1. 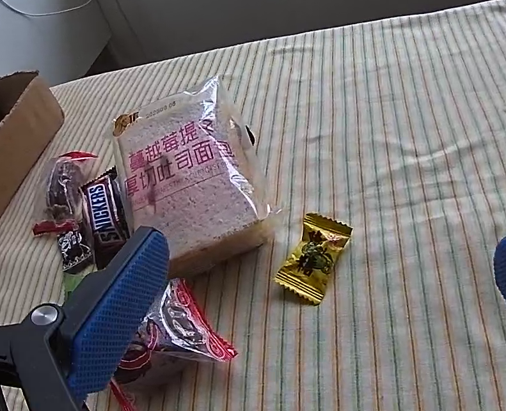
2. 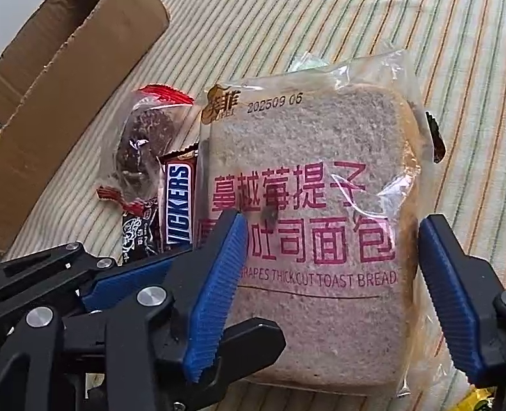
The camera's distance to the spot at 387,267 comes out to 10.8 cm.
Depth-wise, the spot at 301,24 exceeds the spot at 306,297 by 10.8 cm.
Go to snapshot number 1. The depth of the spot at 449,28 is 30.0 cm.
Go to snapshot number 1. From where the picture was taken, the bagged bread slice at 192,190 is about 22.1 cm away.
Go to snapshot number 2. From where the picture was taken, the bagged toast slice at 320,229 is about 11.8 cm away.
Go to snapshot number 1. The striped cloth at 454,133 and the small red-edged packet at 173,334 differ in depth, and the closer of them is the small red-edged packet.
